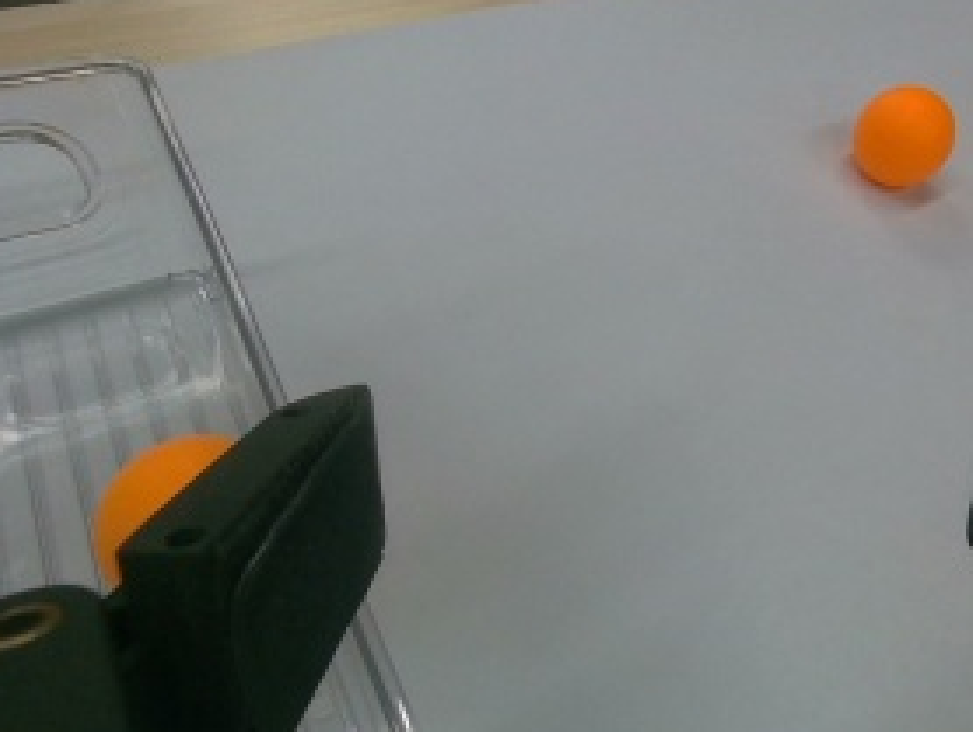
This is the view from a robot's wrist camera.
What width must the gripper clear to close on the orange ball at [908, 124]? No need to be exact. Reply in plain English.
Around 0.04 m, I'd say.

